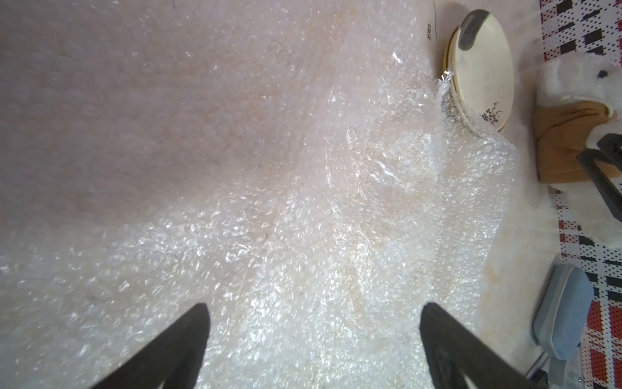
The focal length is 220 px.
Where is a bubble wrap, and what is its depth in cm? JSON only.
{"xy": [236, 161], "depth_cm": 17.8}
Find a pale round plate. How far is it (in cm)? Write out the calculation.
Location: (482, 66)
Endpoints: (474, 41), (501, 130)
Span in the image = √((501 − 474)² + (130 − 41)²) = 93 px
Physical span ≈ 12.8 cm
Distance = focal length × physical span / span in the image = 220 × 12.8 / 93 = 30.3 cm
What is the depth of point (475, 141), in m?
0.33
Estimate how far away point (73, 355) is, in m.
0.13
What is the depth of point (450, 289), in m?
0.30
